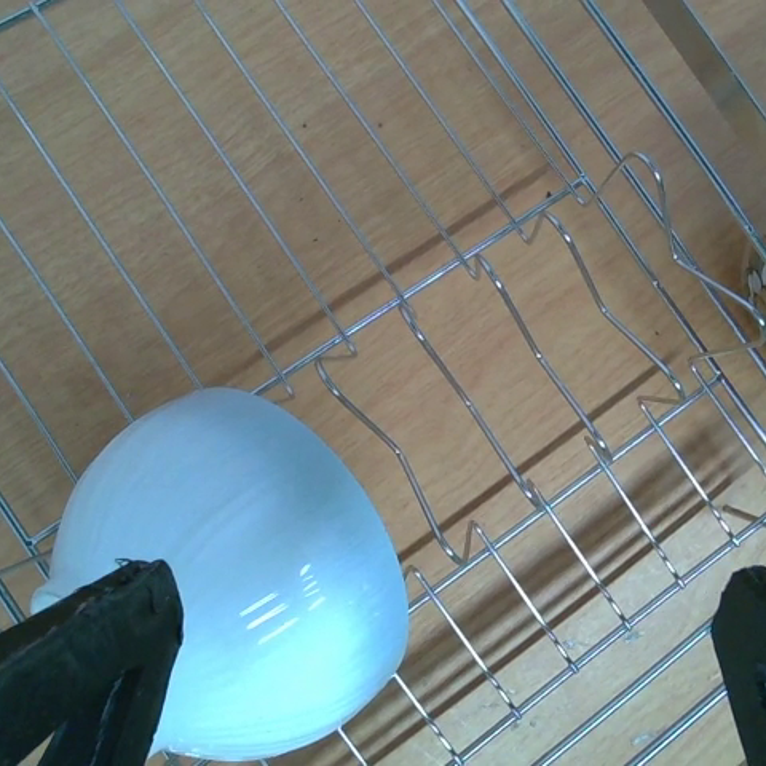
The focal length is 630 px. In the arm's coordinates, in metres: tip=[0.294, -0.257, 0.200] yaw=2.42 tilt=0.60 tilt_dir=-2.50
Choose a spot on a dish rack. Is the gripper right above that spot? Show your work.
Dish rack: at (498, 39)
Where the gripper would land: (389, 509)
Offset right in the picture ≈ 0.050 m
Offset up in the picture ≈ 0.233 m
Picture right, in the arm's axes = (cos(yaw), sin(yaw)) = (cos(2.42), sin(2.42)) = (-0.751, 0.661)
Picture up, in the arm's axes = (-sin(yaw), cos(yaw)) = (-0.661, -0.751)
Move = offset right · picture right + offset up · picture up = 0.050 · (-0.751, 0.661) + 0.233 · (-0.661, -0.751) = (-0.192, -0.142) m
Target = tip + move = (0.294, -0.257) + (-0.192, -0.142) = (0.102, -0.399) m
Length of the move = √((-0.192)² + (-0.142)²) = 0.239 m
Lined up (within 0.02 m)? 0.239 ≥ 0.02, so no
